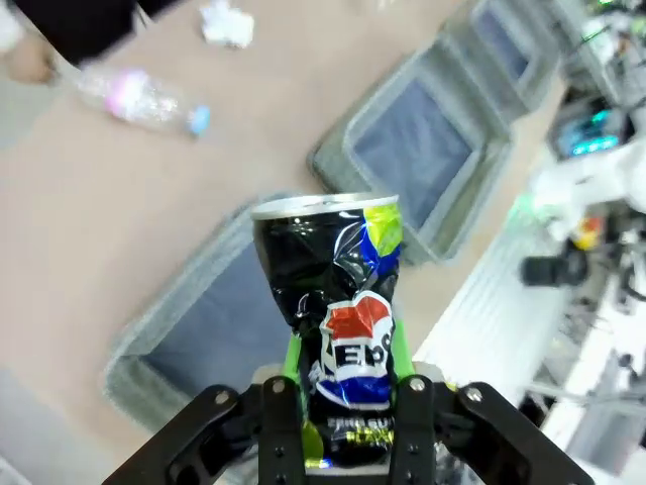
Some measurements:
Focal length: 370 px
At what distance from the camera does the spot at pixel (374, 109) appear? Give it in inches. 19.7
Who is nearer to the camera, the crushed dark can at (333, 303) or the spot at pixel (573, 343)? crushed dark can at (333, 303)
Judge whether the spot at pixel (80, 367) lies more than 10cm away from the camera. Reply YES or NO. YES
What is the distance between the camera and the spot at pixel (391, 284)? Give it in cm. 12.9
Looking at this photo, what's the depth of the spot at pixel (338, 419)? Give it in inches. 4.6
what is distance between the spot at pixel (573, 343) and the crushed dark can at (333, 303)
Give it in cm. 111.9
